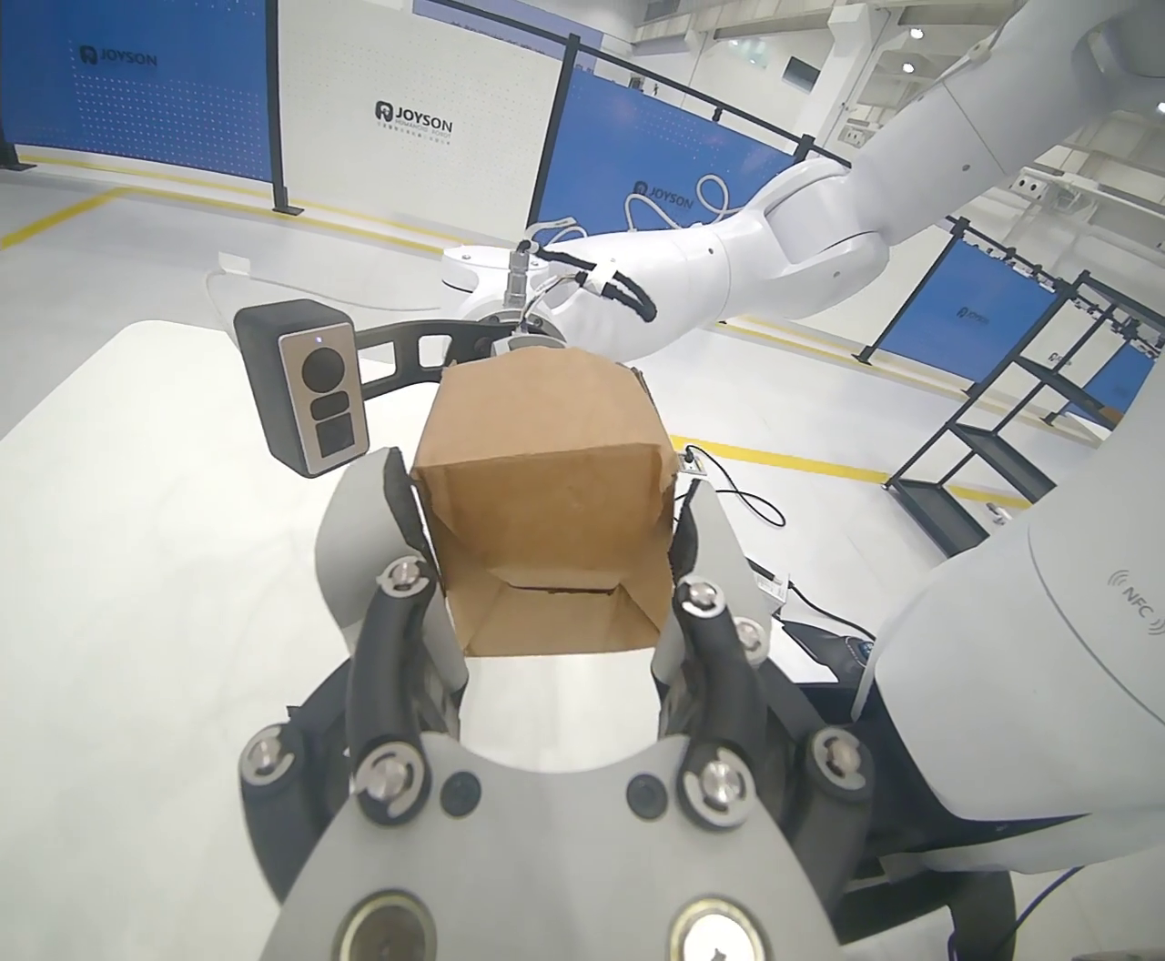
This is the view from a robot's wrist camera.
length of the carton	9.5cm
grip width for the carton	6.4cm
